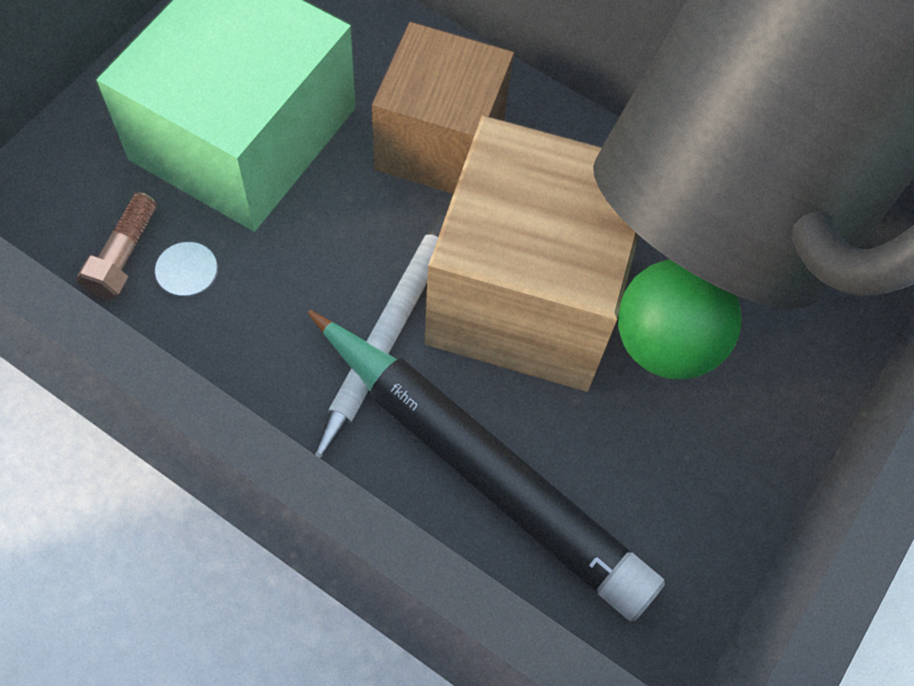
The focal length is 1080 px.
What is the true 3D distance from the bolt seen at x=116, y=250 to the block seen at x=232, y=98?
Approximately 2.3 in.
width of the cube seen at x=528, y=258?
Approximately 2.0 in.
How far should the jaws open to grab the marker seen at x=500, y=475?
Approximately 0.6 in.
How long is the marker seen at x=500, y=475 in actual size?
Approximately 5.1 in.
